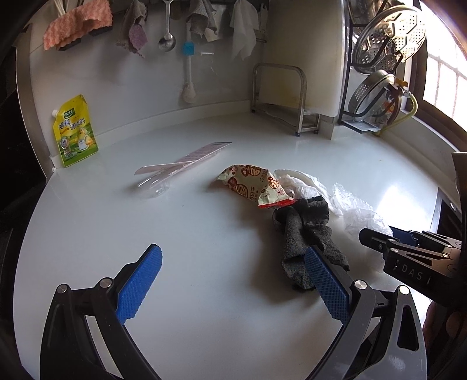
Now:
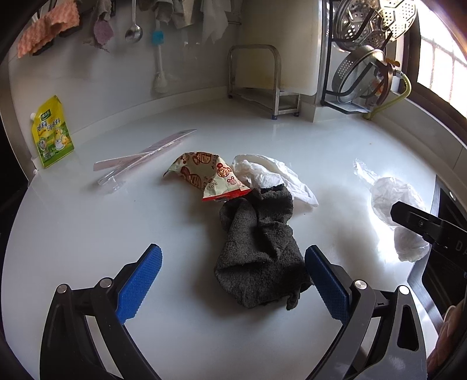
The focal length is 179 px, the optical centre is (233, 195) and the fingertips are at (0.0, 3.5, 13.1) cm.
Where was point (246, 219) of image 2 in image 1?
[296, 222]
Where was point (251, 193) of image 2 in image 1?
[298, 202]
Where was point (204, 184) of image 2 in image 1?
[253, 193]
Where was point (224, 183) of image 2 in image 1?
[275, 193]
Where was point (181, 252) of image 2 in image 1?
[237, 251]
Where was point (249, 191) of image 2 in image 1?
[295, 201]
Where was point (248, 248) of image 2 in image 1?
[302, 244]
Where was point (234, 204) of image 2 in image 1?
[283, 211]
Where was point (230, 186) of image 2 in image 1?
[280, 196]
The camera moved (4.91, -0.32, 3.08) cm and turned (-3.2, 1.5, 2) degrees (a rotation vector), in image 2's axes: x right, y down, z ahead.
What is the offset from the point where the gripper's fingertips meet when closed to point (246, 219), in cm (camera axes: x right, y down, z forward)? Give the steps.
Same point in image 1: (296, 222)
Lens distortion: too large to triangulate
Depth ≈ 13.9 cm
Right of the camera = (x - centre x) * depth / focal length = (246 - 233) * 13.9 / 179 = 1.0 cm
Down from the camera = (y - centre y) * depth / focal length = (219 - 195) * 13.9 / 179 = 1.9 cm
Offset = (right, down, depth) - fingertips = (1.0, 1.9, 13.9) - (0.0, 3.5, 13.1) = (1.0, -1.6, 0.8) cm
If I closed now, would that point be between the fingertips? maybe
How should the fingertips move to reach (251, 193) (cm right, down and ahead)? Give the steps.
Same point in image 1: (298, 202)
Lens distortion: too large to triangulate
Depth ≈ 15.6 cm
Right of the camera = (x - centre x) * depth / focal length = (251 - 233) * 15.6 / 179 = 1.6 cm
Down from the camera = (y - centre y) * depth / focal length = (193 - 195) * 15.6 / 179 = -0.2 cm
Offset = (right, down, depth) - fingertips = (1.6, -0.2, 15.6) - (0.0, 3.5, 13.1) = (1.6, -3.7, 2.5) cm
If I closed now, would that point be between the fingertips? no
